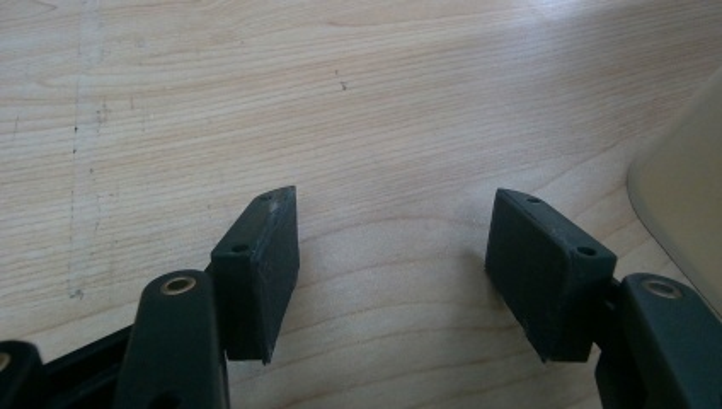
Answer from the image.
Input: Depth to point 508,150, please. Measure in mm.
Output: 127
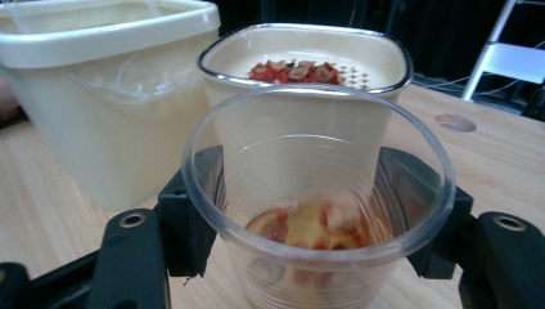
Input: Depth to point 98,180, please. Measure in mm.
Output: 224
